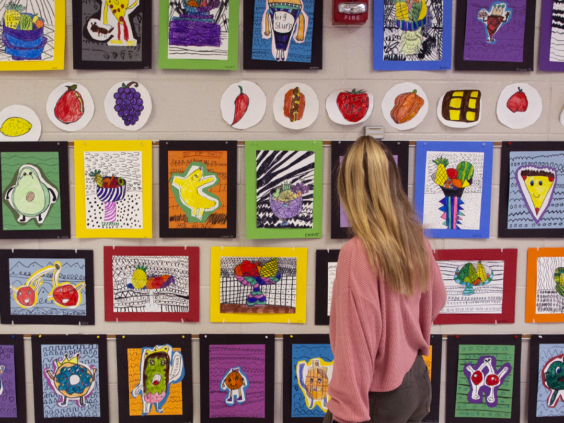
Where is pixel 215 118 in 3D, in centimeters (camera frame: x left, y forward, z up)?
(26, 195, 36)

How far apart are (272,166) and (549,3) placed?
3.98 feet

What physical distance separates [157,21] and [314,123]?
710mm

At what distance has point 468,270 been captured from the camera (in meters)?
2.10

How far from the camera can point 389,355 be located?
4.64 feet

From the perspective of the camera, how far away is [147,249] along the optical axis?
196 cm

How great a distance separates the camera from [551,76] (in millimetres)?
2081

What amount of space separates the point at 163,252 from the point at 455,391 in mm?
1304

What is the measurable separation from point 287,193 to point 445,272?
2.31ft

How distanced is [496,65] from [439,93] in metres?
0.23

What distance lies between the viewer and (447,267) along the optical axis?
210 centimetres

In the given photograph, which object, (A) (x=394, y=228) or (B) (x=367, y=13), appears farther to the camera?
(B) (x=367, y=13)

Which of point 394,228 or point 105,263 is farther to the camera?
point 105,263

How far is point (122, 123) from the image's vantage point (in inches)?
74.8

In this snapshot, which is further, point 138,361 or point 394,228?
point 138,361

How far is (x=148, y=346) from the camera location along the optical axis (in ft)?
6.58

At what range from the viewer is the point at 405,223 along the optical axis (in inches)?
56.0

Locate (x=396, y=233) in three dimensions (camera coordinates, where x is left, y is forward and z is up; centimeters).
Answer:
(-30, 139, -6)

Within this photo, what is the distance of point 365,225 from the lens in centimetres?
139

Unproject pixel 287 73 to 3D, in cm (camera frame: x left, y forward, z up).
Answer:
(-1, 196, 53)

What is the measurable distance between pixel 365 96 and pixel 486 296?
0.93m
